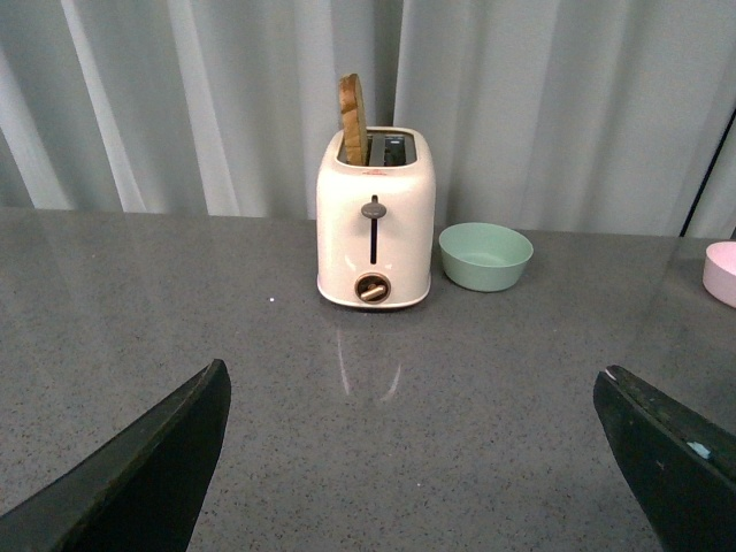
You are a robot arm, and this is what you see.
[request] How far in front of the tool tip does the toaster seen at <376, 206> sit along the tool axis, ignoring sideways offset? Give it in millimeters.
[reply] about 345 millimeters
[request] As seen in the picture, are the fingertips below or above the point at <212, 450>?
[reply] above
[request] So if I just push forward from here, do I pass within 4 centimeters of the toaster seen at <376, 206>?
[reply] no
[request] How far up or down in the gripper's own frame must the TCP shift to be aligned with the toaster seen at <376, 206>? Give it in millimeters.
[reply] down 90 millimeters
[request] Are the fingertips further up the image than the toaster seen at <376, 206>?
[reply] no
